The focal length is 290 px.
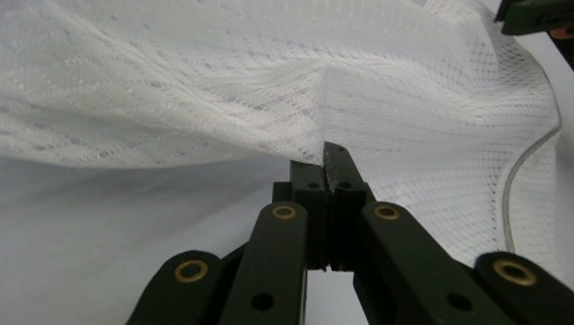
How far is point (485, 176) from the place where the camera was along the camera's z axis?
22.0cm

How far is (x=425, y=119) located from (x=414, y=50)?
0.060 metres

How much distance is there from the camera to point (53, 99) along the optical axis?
0.090m

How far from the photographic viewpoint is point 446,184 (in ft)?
0.660

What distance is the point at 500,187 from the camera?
0.224m

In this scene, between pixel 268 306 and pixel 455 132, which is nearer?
pixel 268 306

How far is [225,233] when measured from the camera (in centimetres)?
10.7

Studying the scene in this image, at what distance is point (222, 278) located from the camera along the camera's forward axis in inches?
2.36

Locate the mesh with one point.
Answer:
[271,81]

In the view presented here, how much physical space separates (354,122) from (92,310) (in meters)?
0.148

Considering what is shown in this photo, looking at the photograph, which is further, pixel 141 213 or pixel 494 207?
pixel 494 207

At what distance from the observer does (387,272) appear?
6.1 cm

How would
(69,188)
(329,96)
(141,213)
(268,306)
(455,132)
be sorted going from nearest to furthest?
(268,306)
(69,188)
(141,213)
(329,96)
(455,132)

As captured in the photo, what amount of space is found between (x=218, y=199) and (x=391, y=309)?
0.235ft

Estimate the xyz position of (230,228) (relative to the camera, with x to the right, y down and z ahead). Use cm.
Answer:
(-2.1, 2.4, 11.0)

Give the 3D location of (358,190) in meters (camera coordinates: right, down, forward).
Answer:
(0.020, 0.008, 0.085)

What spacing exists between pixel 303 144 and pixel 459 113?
153 mm

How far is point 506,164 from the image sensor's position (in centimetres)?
23.4
